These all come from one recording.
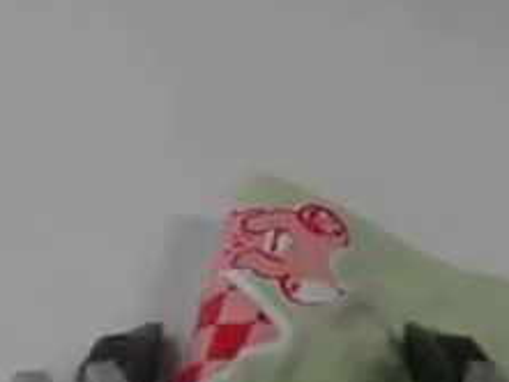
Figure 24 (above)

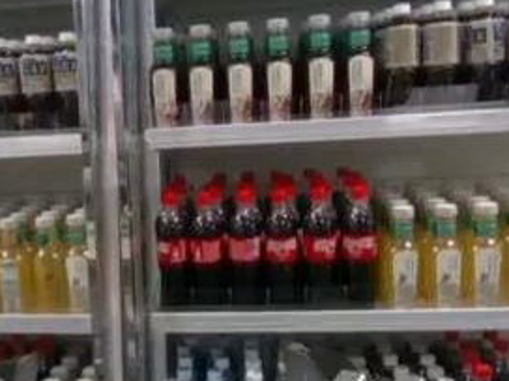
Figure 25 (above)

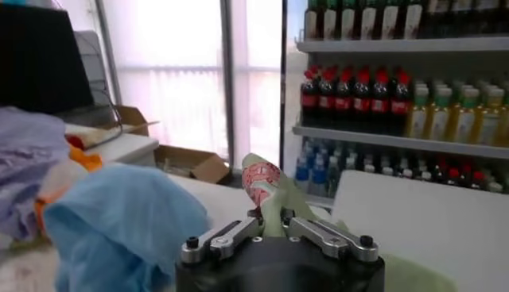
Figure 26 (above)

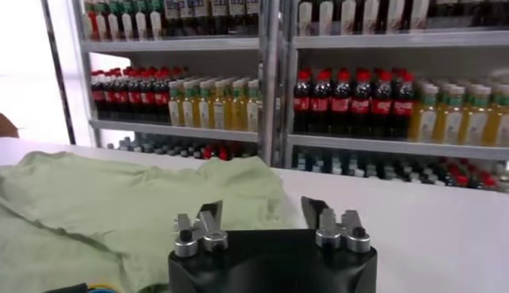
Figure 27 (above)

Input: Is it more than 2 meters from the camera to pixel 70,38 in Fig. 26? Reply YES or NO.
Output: NO.
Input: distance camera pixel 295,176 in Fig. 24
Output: 0.341 meters.
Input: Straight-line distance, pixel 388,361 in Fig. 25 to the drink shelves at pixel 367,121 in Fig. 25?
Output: 0.492 meters.
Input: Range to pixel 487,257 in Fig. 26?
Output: 0.370 meters.
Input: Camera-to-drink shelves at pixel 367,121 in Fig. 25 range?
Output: 1.160 meters.
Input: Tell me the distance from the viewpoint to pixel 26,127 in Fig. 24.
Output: 0.326 meters.
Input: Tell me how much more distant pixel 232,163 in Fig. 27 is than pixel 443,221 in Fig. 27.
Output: 0.162 meters.
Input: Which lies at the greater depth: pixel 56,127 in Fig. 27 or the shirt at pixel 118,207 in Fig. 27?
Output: Pixel 56,127 in Fig. 27.
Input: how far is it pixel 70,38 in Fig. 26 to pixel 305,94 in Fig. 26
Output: 0.906 meters.
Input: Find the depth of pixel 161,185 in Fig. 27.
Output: 0.441 meters.
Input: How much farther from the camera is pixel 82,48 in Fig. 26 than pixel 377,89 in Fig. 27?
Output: 1.446 meters.
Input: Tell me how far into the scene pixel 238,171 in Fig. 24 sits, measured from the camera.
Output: 0.333 meters.
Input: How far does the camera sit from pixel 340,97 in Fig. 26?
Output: 1.078 meters.
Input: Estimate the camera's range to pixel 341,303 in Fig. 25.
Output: 1.199 meters.
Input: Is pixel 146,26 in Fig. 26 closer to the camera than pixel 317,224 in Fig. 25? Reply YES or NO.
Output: NO.
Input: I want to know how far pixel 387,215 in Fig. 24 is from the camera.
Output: 0.333 meters.
